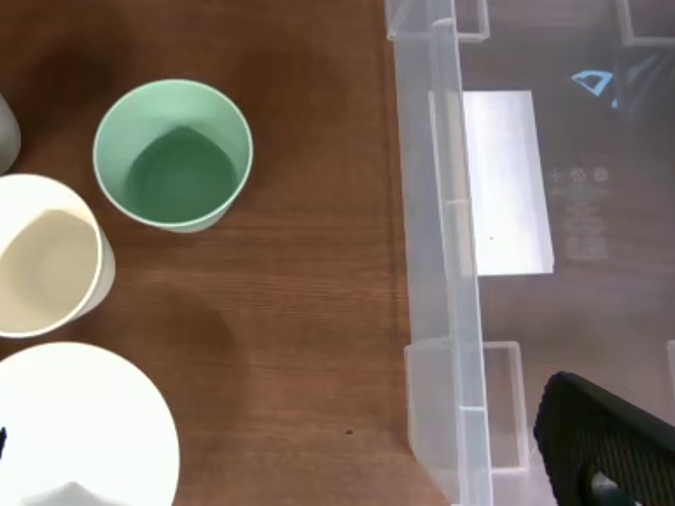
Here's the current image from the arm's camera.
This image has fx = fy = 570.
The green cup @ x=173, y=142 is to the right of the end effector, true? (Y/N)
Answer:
N
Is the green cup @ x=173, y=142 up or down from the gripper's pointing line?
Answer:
down
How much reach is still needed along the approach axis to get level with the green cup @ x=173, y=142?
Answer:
approx. 10.5 in
